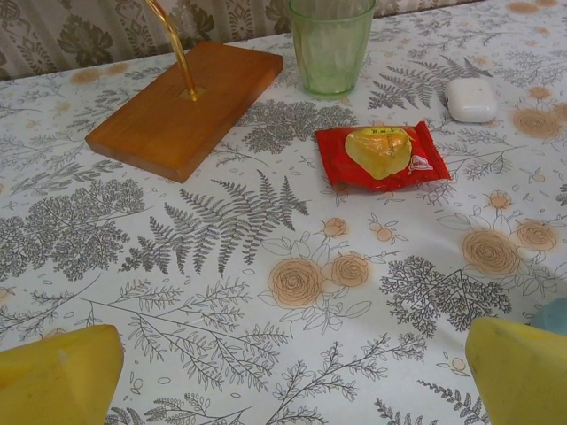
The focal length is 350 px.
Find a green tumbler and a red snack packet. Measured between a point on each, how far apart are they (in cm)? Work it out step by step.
Green tumbler: at (330, 45), depth ≈ 33.0 cm
Red snack packet: at (383, 157), depth ≈ 30.5 cm
Difference across the image ≈ 12.0 cm
Depth difference = 33.0 - 30.5 = 2.5 cm
Total distance = sqrt(difference across the image^2 + depth difference^2) = sqrt(12.0^2 + 2.5^2) = 12.3 cm
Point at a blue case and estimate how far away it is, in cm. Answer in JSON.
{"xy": [554, 313], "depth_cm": 20.7}
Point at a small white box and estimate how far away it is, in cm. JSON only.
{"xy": [469, 99], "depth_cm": 33.9}
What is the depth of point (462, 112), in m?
0.34
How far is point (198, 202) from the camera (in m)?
0.31
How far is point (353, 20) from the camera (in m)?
0.31
